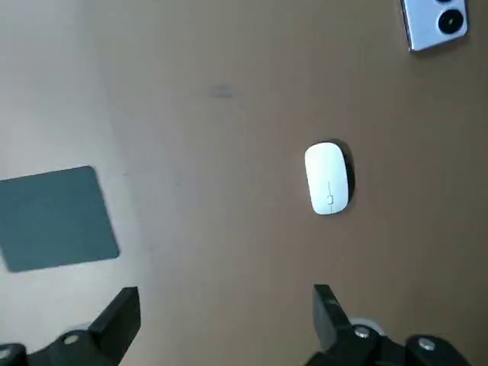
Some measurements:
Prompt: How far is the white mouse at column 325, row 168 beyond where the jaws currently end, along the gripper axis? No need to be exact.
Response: 30 cm

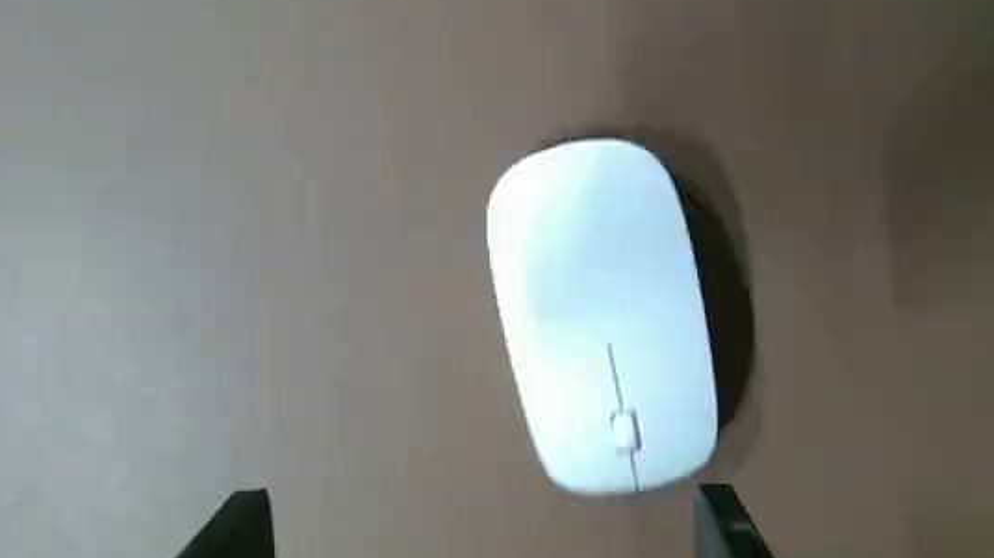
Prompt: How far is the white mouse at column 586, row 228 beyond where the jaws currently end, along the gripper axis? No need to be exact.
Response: 6 cm

